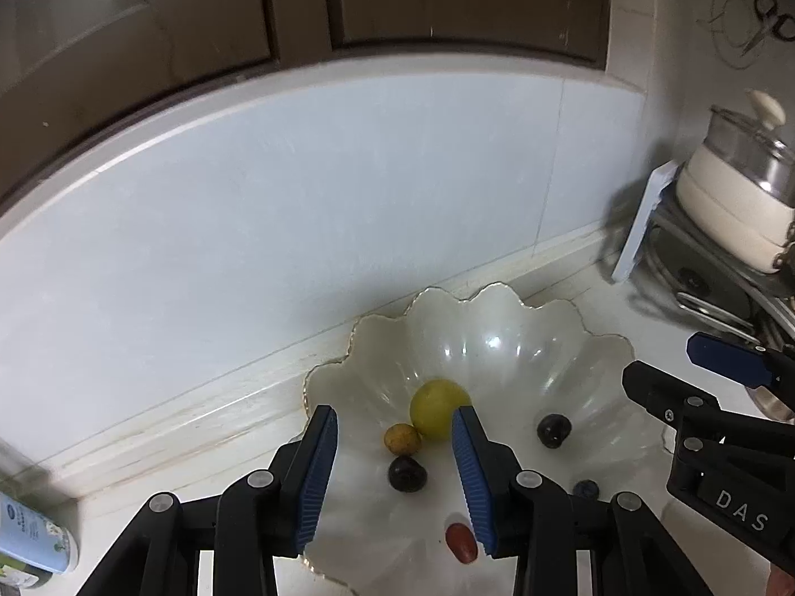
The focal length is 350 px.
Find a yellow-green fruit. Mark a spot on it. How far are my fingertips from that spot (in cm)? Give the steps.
Where the fingertips would meet: at (394, 416), depth ≈ 13.1 cm
Yellow-green fruit: at (437, 400), depth ≈ 24.9 cm
Ahead = object depth − fingertip depth = 24.9 − 13.1 = 11.8 cm
Right of the fingertips ≈ 3.1 cm
Down from the fingertips ≈ 1.9 cm
Straight-line distance = √(ahead² + right² + down²) = √(11.8² + 3.1² + 1.9²) = 12.3 cm
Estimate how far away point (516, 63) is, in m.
0.218
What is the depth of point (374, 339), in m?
0.276
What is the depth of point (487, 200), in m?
0.271
